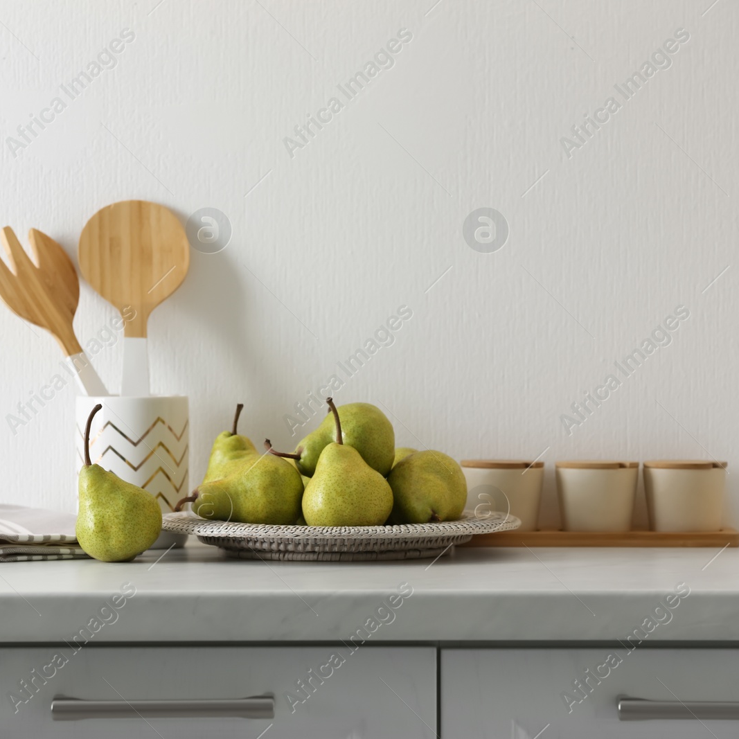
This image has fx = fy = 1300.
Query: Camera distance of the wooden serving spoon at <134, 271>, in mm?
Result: About 1322 mm.
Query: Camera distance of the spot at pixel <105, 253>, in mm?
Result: About 1323 mm.
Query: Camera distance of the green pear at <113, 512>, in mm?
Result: About 1105 mm.
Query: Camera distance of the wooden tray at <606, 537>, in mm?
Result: About 1237 mm.
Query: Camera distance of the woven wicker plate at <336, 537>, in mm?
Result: About 1087 mm.
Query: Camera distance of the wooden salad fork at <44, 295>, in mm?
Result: About 1295 mm.
